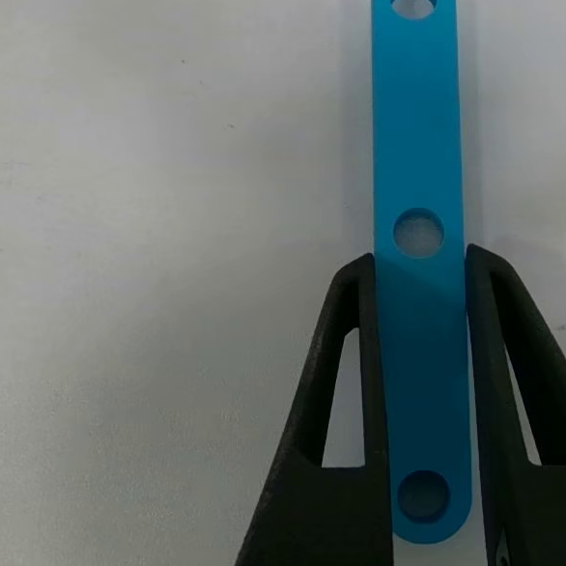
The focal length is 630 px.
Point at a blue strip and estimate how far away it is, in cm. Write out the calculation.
Location: (419, 234)
Edges: (374, 253), (463, 250)
Span in the image = √((463 − 374)² + (253 − 250)²) = 89 px
Real span ≈ 1.8 cm
Distance from the camera = focal length × real span ÷ span in the image = 630 × 1.8 ÷ 89 = 12.7 cm
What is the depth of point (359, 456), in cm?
12.7
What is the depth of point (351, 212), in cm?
13.3
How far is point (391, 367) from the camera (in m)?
0.123
